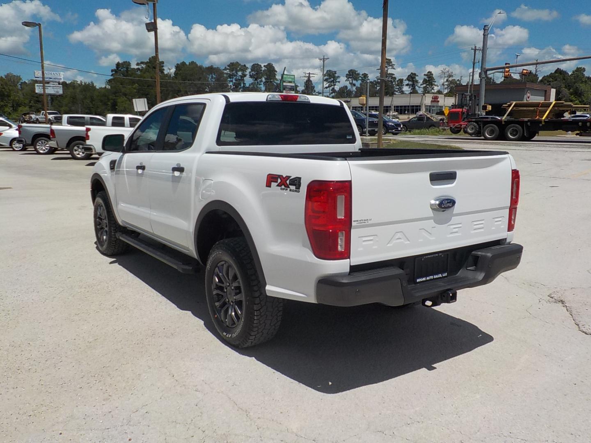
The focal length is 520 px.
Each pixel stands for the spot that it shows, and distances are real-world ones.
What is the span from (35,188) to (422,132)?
119 feet

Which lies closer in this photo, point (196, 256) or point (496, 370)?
point (496, 370)

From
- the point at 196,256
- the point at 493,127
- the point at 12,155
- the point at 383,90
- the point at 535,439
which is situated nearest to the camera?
the point at 535,439

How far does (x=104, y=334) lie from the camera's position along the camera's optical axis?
421cm

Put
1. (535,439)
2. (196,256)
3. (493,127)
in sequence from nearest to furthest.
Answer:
1. (535,439)
2. (196,256)
3. (493,127)

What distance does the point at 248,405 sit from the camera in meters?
3.21

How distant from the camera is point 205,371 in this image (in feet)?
11.9

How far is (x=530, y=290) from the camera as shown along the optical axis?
543cm

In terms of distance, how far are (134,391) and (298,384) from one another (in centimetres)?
107

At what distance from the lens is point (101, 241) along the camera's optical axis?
6.70 m

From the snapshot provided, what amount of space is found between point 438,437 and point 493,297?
2.67 m

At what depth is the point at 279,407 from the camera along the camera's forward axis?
3193 mm

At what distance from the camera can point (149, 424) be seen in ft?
9.84

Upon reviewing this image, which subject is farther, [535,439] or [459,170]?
[459,170]

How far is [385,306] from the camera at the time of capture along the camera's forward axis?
497 cm

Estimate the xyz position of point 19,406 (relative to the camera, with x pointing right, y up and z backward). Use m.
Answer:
(-1.70, -1.13, -3.17)

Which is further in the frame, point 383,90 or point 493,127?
point 493,127

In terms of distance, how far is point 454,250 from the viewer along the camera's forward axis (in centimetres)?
373

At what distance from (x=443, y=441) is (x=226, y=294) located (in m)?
1.92

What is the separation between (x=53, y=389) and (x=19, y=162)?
1974cm

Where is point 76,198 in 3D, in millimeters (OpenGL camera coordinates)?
(-4847, 512, -11414)

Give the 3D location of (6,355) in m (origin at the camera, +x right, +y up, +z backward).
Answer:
(-2.15, -0.99, -3.84)

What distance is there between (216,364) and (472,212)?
2158mm
